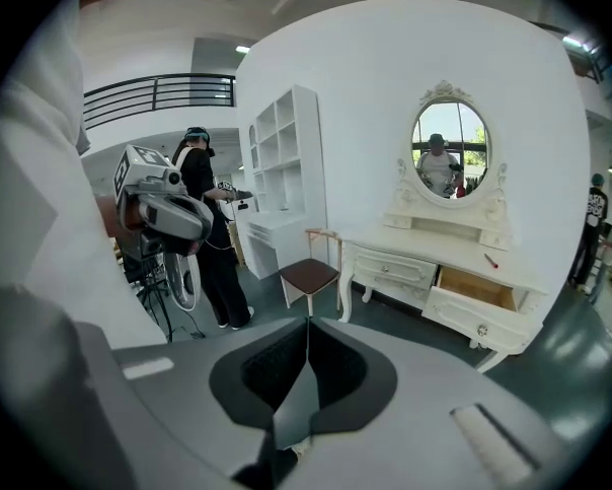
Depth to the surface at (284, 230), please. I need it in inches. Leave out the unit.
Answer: 44.9
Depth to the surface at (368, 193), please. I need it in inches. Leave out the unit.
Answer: 40.9
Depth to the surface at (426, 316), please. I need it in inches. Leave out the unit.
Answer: 15.9
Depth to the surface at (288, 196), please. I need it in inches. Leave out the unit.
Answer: 67.1
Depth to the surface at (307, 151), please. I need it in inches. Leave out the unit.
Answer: 44.5
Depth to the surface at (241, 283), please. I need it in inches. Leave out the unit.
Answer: 68.4
